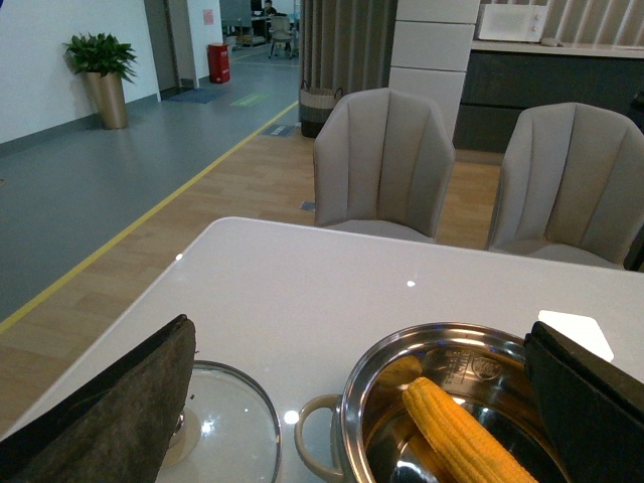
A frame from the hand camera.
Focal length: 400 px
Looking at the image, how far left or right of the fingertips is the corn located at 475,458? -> right by 4.7 inches
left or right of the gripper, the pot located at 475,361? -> right
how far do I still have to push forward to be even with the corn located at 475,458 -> roughly 4.8 inches
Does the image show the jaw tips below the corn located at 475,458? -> no
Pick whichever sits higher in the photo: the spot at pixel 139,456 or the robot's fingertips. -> the robot's fingertips
